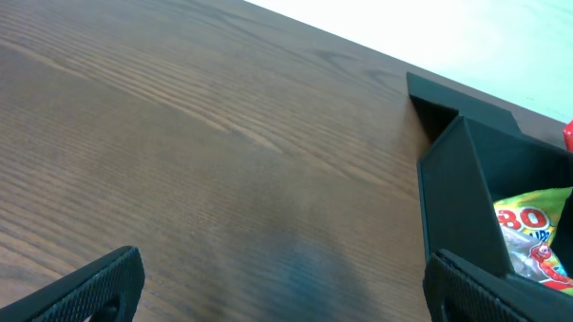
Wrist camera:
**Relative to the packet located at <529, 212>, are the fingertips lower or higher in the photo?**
lower

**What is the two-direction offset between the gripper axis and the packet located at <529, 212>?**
right by 25.7 centimetres, down by 11.9 centimetres

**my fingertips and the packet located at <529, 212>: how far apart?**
34.1 centimetres

